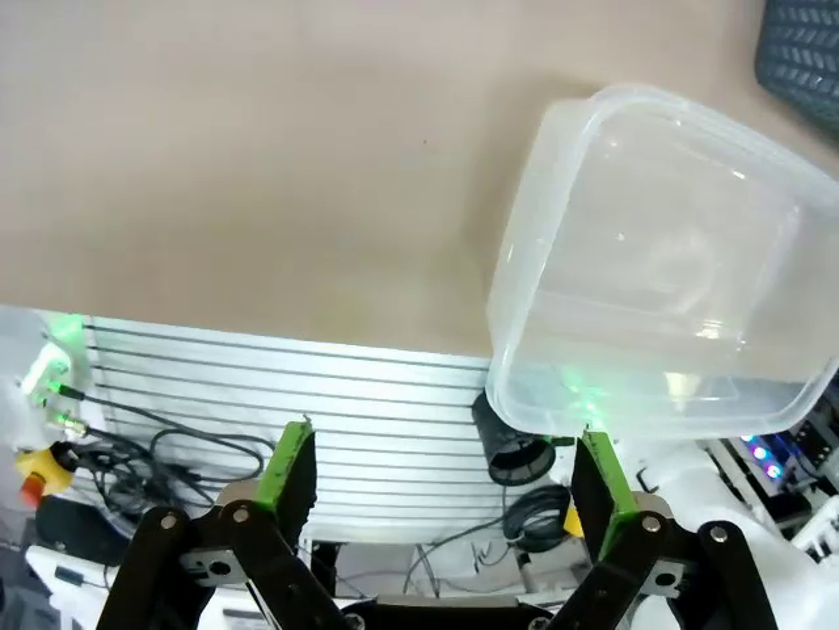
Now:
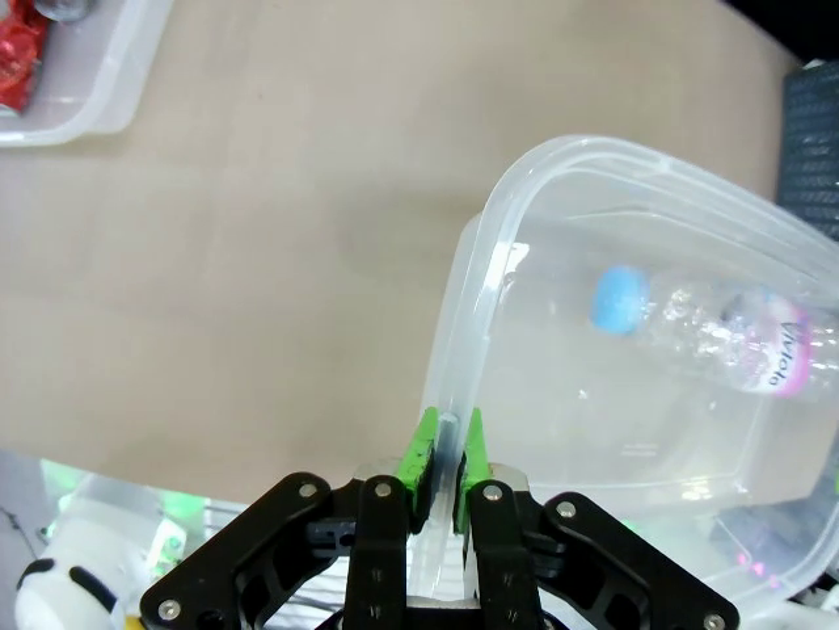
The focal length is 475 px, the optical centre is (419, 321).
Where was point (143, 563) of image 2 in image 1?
[18, 389]
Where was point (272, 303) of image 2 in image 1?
[42, 81]
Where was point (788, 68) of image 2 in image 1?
out of view
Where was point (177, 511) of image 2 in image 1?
[62, 334]
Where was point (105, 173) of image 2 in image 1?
out of view
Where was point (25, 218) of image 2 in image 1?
out of view
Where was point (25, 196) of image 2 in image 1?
out of view
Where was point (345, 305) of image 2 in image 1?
[108, 64]
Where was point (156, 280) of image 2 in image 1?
out of view
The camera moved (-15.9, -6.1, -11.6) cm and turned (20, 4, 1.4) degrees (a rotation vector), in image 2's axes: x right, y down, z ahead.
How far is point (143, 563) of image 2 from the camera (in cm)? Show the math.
In image 1: (18, 389)
Lens distortion: too large to triangulate
Depth by eye ≈ 42.4 cm
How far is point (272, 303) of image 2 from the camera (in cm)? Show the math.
In image 1: (42, 81)
Lens distortion: too large to triangulate
Depth by eye ≈ 35.5 cm
